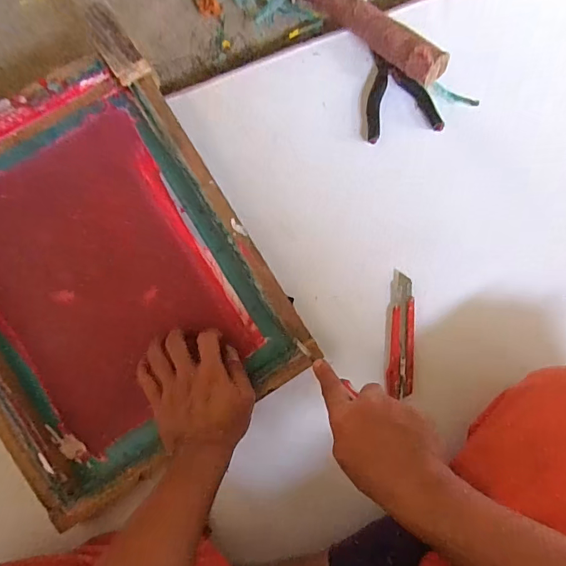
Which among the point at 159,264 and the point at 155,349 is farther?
the point at 159,264

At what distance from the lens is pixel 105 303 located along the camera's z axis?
566mm

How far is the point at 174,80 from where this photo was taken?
621 millimetres

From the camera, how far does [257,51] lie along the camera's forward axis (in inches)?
24.78

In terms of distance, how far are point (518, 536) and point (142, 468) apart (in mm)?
384

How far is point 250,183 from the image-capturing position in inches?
22.72

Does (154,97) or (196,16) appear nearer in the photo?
(154,97)

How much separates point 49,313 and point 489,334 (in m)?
0.581

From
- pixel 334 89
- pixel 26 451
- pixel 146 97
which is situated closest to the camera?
pixel 26 451

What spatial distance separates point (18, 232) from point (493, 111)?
25.07 inches

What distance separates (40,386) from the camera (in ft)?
1.721

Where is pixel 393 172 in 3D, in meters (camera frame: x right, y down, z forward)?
(0.147, -0.144, 0.573)

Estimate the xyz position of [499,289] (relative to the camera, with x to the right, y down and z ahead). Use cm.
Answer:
(29.7, 1.0, 57.8)

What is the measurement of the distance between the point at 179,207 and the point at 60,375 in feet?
0.840

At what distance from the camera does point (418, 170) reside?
1.888 feet

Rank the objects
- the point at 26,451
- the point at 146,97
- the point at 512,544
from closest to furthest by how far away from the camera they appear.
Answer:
the point at 512,544
the point at 26,451
the point at 146,97

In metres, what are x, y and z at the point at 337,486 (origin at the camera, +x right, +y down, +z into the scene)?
(0.066, 0.249, 0.506)

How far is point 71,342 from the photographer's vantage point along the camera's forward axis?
1.811 ft

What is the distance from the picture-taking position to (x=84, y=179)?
578 mm

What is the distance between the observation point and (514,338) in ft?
1.886

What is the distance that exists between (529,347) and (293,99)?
46.2 centimetres

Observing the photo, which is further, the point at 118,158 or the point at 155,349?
the point at 118,158

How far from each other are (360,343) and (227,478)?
0.755ft
